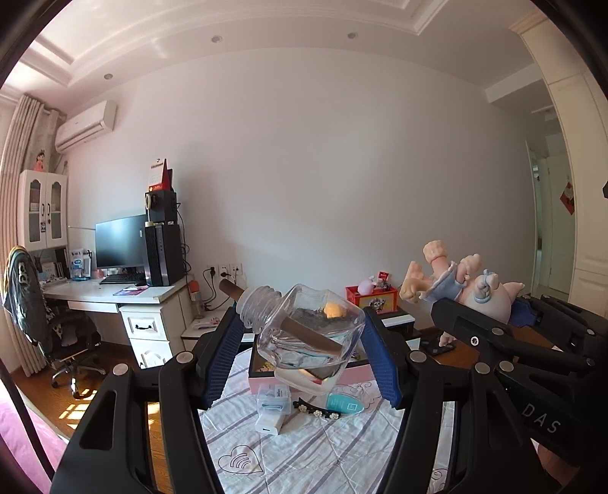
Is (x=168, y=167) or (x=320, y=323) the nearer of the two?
(x=320, y=323)

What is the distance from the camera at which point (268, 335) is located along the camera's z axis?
0.10 meters

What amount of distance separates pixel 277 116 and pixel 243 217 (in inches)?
31.30

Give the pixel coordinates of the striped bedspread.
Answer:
[304, 452]

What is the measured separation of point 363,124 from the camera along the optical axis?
1.58 meters

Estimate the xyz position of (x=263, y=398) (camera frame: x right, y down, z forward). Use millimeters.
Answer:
(-60, 254, 341)

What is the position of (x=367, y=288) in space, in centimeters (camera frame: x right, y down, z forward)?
(45.6, 25.3, 151.2)

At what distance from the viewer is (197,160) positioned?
1491 millimetres

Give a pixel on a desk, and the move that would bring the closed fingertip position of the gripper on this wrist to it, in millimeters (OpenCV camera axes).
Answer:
(111, 289), offset (-1229, 221, 1029)

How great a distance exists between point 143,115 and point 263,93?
1.05 m

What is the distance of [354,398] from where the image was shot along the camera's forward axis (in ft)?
1.10

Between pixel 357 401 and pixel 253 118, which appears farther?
pixel 253 118

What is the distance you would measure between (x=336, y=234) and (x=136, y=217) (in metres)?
1.43

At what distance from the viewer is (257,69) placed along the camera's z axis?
57.29 inches

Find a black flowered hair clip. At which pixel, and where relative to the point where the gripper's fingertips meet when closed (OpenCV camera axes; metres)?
[317, 409], offset (0.033, 0.252, 0.222)

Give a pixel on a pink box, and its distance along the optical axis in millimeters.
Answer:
[262, 374], 414 millimeters

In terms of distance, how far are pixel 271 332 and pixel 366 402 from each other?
0.39 meters

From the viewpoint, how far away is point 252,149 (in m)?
1.52

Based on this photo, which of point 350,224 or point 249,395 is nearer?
point 249,395

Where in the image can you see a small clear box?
(274, 395)

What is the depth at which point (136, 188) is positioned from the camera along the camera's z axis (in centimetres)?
145.8

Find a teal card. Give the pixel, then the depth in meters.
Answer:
(344, 402), 0.340 meters

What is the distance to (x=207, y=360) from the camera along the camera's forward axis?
0.233ft
